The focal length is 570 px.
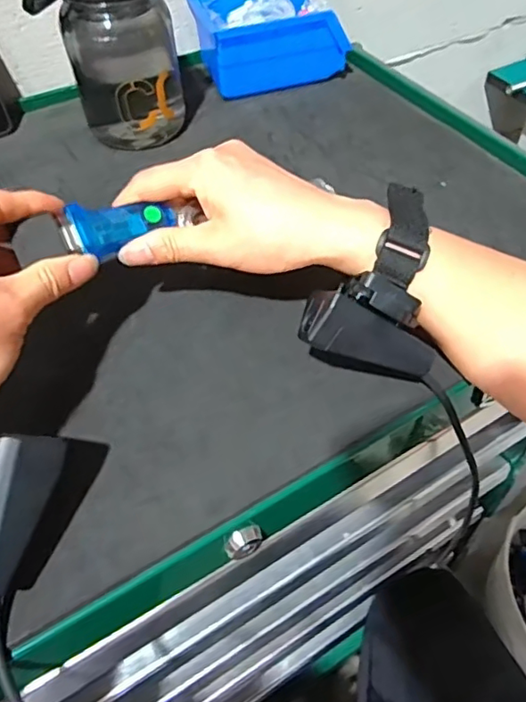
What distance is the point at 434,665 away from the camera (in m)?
0.615

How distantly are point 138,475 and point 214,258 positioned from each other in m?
0.125

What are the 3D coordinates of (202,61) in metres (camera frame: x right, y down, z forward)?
(-0.064, -0.309, 0.593)

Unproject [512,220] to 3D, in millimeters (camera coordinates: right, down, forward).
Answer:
(191, -100, 420)

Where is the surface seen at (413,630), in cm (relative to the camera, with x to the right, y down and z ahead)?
(17.5, 32.3, 66.4)

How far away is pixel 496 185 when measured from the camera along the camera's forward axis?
0.448 meters

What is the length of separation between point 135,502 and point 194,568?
4.6 centimetres

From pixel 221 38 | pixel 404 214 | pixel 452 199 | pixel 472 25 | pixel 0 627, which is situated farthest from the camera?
pixel 472 25

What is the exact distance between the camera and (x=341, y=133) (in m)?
0.504

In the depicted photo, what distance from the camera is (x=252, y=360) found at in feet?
1.149

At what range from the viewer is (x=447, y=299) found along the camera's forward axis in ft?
0.979

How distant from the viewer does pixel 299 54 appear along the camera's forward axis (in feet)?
1.749

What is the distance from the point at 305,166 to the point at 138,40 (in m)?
0.167

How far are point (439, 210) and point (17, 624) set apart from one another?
0.384 m

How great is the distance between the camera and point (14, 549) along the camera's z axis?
0.840 feet

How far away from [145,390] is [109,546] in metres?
0.091

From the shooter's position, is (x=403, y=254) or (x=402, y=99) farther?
(x=402, y=99)

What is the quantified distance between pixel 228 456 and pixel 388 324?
0.365 feet

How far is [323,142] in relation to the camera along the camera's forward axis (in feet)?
1.630

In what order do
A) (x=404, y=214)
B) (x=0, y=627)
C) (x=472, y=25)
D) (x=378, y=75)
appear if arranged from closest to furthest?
(x=0, y=627), (x=404, y=214), (x=378, y=75), (x=472, y=25)

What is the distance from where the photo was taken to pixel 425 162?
0.472 m

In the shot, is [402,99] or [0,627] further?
[402,99]
